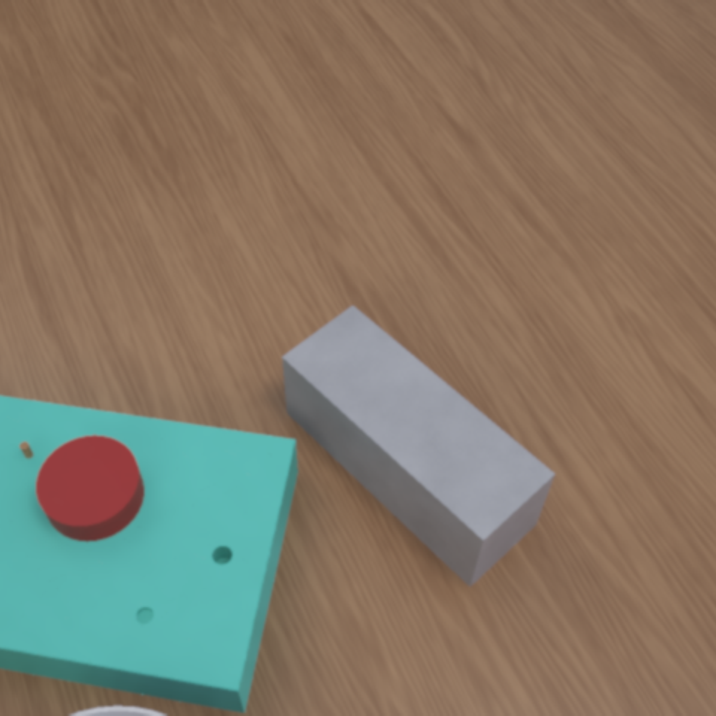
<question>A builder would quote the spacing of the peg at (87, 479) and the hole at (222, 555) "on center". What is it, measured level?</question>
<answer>6.9 centimeters.</answer>
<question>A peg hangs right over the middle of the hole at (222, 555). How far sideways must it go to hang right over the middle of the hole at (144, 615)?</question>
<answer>4.3 centimeters.</answer>
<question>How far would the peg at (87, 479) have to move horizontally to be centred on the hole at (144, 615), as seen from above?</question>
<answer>6.6 centimeters.</answer>
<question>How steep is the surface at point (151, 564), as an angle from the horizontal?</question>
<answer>0 degrees.</answer>
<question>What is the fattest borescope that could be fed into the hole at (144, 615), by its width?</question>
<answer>0.8 centimeters.</answer>
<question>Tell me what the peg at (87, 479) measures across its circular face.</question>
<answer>4.7 centimeters.</answer>
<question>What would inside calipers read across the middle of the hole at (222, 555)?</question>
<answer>0.9 centimeters.</answer>
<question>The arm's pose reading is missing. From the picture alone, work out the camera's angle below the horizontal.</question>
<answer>54 degrees.</answer>
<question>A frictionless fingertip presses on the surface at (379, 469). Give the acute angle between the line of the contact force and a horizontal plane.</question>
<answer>0 degrees.</answer>
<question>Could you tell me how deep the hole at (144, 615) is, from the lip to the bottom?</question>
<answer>0.3 centimeters.</answer>
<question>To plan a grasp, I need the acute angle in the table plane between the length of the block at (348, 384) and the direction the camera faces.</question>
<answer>45 degrees.</answer>
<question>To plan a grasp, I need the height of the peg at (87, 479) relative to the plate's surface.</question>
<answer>1.7 centimeters.</answer>
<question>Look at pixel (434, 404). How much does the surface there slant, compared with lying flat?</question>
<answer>0 degrees.</answer>
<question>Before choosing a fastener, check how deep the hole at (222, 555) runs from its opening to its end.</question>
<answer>1.3 centimeters.</answer>
